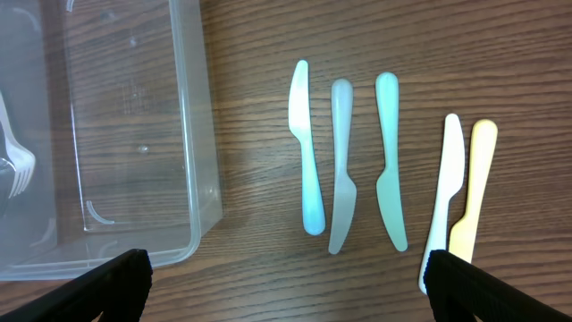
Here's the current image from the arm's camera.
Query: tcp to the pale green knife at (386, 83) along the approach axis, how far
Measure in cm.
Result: roughly 22 cm
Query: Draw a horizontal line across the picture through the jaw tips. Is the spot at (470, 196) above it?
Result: yep
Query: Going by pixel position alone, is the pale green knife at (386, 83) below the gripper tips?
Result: nope
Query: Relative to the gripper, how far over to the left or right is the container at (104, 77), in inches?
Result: left 8 in
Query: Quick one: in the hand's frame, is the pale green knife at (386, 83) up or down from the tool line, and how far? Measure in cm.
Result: up 2 cm
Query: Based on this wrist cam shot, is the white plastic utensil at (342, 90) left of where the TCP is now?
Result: nope
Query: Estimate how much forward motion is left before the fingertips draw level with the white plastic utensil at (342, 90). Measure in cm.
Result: roughly 22 cm
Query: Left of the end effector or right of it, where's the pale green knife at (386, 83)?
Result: right
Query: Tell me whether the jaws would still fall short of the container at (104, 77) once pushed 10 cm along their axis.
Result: yep
